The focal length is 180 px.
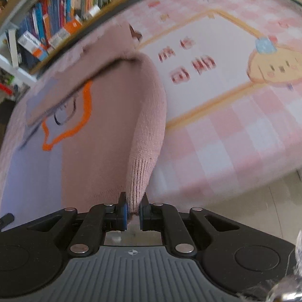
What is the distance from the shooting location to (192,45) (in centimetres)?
22.5

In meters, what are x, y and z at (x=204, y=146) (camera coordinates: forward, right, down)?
(0.162, 0.050, -0.004)

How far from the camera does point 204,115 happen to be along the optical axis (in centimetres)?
17.5

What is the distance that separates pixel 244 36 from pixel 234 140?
0.543 ft

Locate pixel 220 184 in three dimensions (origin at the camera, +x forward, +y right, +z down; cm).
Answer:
(14.4, 6.0, 2.8)

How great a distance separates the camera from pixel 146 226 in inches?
3.52

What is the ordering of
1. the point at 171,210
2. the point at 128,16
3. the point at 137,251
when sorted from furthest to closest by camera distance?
the point at 128,16 > the point at 171,210 > the point at 137,251

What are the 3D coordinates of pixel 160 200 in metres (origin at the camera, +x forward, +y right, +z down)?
(0.163, 0.009, 0.046)

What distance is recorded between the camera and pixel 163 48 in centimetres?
25.4

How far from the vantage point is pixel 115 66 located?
0.891 feet

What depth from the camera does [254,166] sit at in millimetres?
134

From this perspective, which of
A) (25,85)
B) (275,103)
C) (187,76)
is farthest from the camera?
(25,85)

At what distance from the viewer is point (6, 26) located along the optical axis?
493mm

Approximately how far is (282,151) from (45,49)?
779mm

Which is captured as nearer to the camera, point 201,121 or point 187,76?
point 201,121

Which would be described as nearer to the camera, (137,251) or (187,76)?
(137,251)

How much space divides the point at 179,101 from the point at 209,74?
51 millimetres

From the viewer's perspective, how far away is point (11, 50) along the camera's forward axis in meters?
0.439

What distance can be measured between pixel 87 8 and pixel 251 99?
65.8 centimetres

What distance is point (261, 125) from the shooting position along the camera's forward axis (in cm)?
14.1

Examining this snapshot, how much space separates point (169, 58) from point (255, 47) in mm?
126

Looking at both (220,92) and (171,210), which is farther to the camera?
(220,92)

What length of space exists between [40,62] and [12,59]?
0.128m
